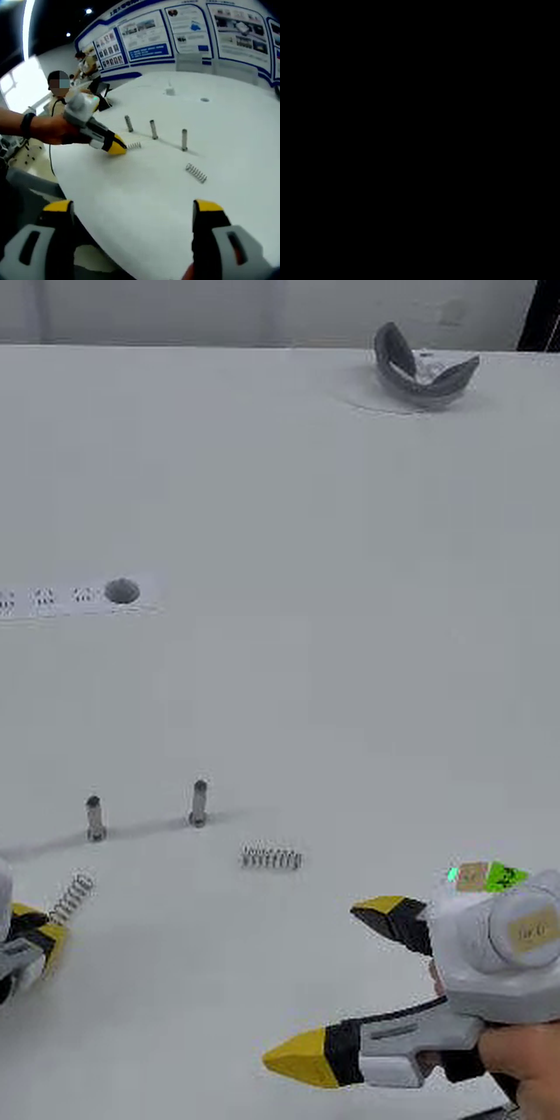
Point [90, 231] lies at a distance from the loose spring at [196, 172] of about 246 mm.
Checking point [99, 80] against point [90, 231], the one with less depth is point [90, 231].
The depth at point [126, 71] is 2802 mm.
From the lens, the loose spring at [196, 172] is about 228 mm away.
In camera coordinates, point [113, 103] has a depth of 643 mm.
